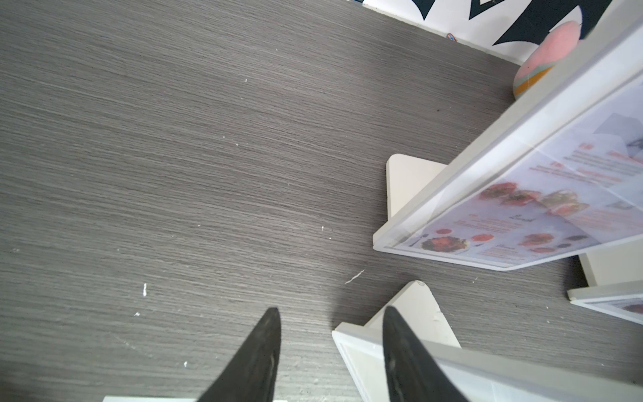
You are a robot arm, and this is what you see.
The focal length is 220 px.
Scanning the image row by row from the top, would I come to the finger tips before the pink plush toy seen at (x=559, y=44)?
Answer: No.
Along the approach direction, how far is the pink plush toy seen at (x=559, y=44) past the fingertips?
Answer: It's 24.8 centimeters.
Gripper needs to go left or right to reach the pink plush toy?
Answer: Pretty sure it's right.
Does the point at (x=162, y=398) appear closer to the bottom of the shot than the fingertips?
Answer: Yes.
